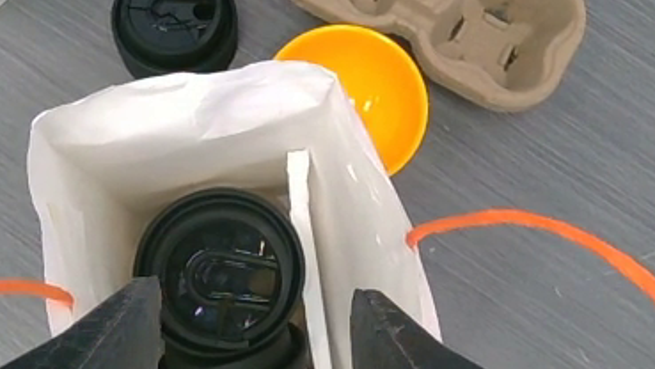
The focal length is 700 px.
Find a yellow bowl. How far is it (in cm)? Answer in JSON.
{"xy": [382, 82], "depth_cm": 47.8}
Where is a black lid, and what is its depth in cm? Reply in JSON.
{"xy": [174, 11], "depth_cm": 48.5}
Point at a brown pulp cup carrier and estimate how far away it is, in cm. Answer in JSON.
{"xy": [494, 20], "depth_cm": 50.7}
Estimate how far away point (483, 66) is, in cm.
50.5
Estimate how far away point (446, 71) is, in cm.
46.2
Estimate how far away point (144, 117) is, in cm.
26.0
